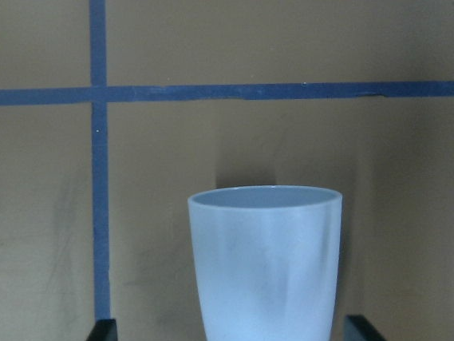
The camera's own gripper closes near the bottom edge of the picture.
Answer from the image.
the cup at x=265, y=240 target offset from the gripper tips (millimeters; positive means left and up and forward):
-17, 36, 8
